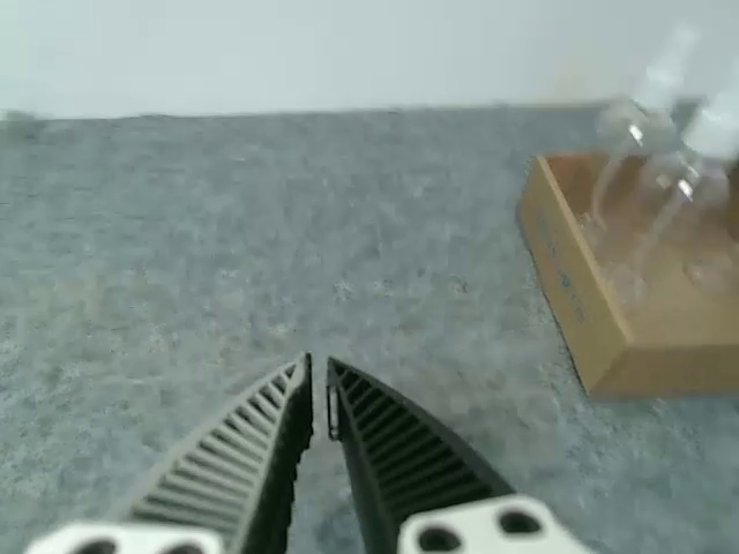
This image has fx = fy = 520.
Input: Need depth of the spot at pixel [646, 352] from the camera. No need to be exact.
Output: 256mm
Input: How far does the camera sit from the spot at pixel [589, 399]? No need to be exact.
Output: 293mm
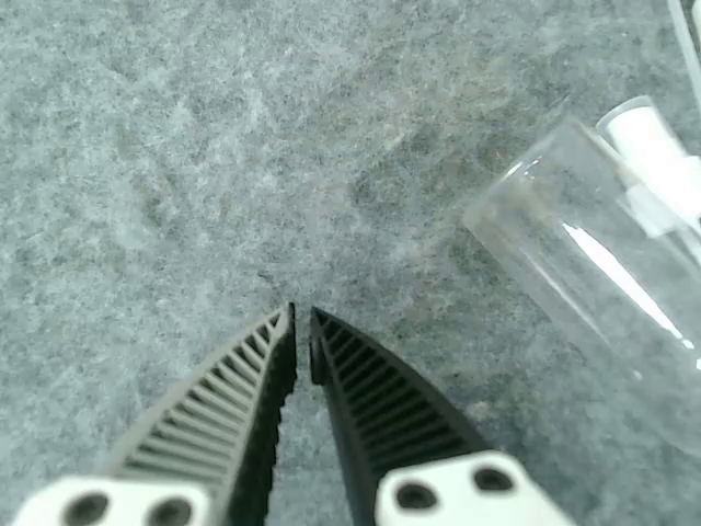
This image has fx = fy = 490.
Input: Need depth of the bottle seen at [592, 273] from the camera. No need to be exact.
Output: 143mm
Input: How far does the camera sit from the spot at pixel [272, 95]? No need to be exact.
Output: 160mm
